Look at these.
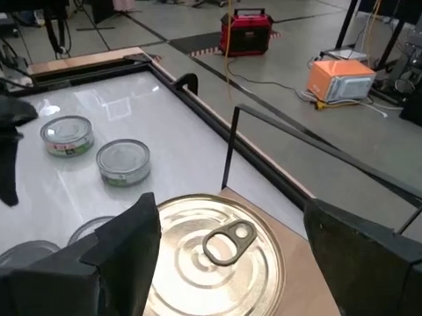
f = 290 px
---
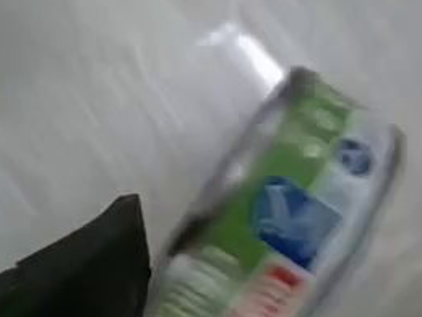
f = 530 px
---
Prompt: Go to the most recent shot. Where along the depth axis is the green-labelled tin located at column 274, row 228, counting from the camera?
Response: 0.10 m

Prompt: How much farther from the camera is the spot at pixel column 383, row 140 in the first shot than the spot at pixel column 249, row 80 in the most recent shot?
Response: 1.86 m

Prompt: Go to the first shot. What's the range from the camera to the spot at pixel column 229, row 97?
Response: 2.36 m

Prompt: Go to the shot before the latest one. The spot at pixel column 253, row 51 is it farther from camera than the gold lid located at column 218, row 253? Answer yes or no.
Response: yes

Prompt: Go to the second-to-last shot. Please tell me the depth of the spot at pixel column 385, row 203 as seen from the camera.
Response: 1.58 m

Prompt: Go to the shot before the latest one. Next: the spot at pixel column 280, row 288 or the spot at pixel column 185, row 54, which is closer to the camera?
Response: the spot at pixel column 280, row 288

